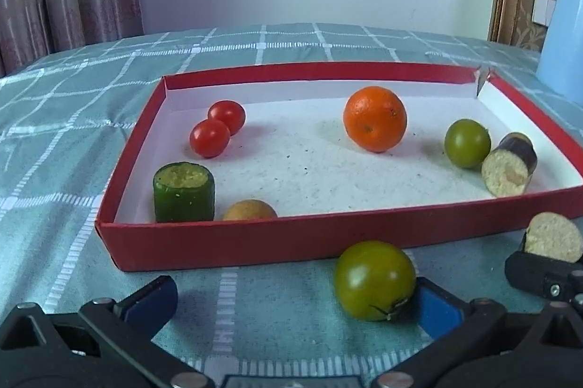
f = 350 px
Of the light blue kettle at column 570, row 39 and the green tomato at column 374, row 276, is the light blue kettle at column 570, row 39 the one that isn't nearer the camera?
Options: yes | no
yes
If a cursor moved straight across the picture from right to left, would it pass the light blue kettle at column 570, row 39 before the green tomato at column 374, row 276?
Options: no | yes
yes
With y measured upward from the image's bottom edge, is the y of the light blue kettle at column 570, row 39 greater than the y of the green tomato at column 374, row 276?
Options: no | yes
yes
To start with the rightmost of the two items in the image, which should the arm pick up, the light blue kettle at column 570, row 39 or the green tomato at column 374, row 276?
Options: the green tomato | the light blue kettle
the light blue kettle
